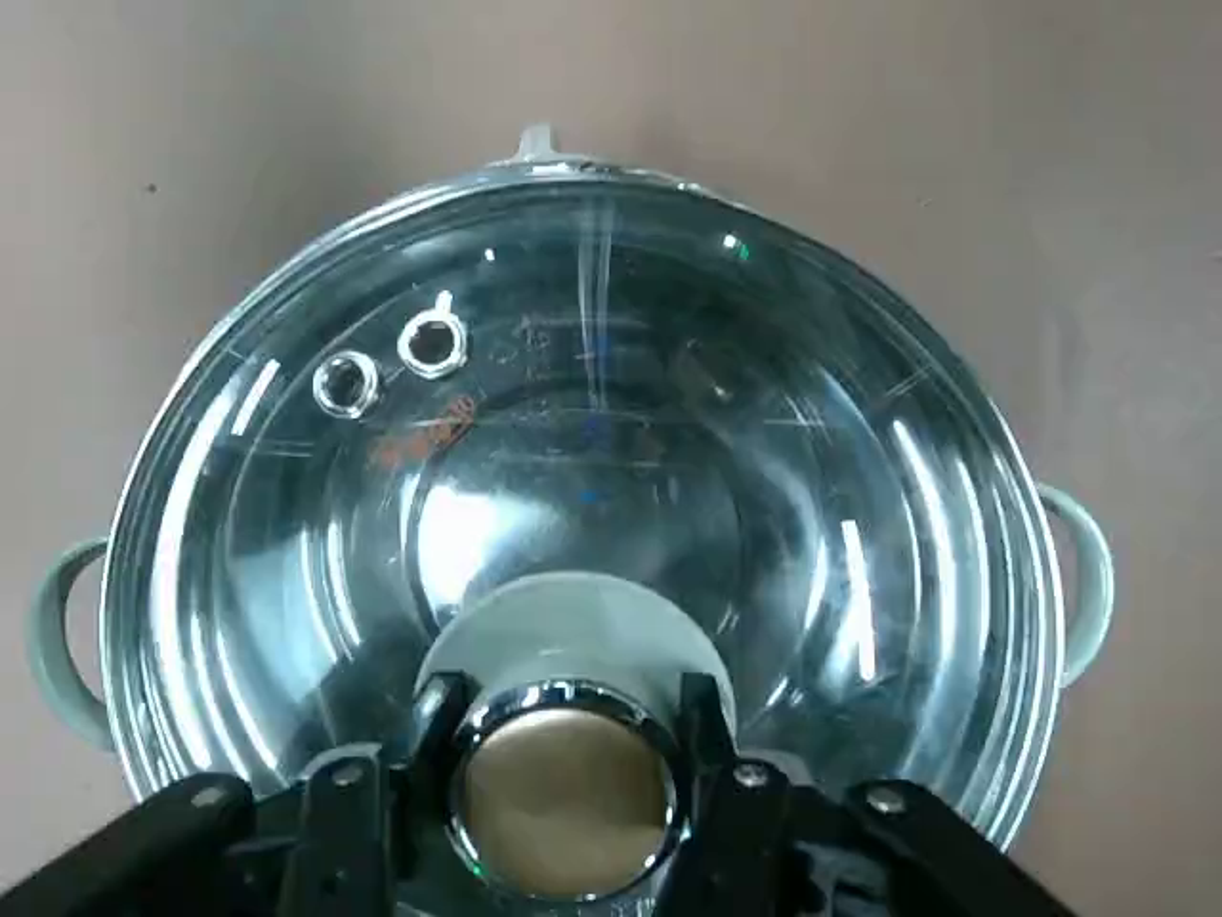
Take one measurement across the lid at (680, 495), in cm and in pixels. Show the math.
True span ≈ 23.4 cm
Opposite edges: (136, 465), (1042, 515)
Span in the image = √((1042 - 136)² + (515 - 465)²) = 907 px
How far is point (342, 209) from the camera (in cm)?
31.1
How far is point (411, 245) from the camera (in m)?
0.197
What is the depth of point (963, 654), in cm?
20.5
